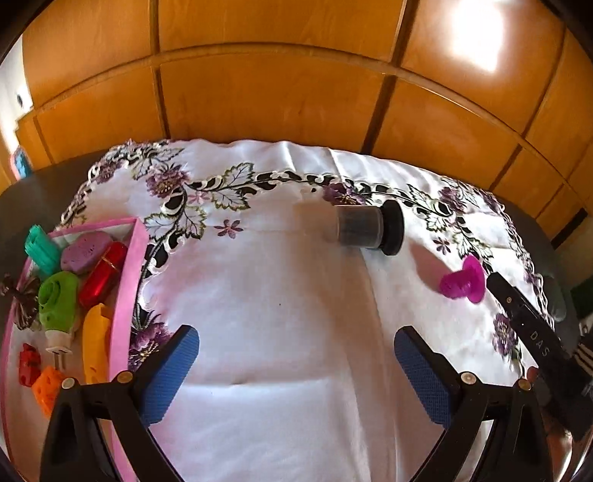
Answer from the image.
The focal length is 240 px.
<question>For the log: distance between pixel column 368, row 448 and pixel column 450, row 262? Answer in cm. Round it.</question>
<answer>24 cm</answer>
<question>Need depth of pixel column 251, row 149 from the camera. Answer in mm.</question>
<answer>325 mm</answer>
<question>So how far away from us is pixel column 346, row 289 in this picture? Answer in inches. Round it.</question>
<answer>8 in</answer>
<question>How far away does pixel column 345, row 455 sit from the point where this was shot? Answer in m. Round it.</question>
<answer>0.11 m</answer>
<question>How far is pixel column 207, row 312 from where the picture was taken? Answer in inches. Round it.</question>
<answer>7 in</answer>
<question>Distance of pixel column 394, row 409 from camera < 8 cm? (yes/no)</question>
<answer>No</answer>
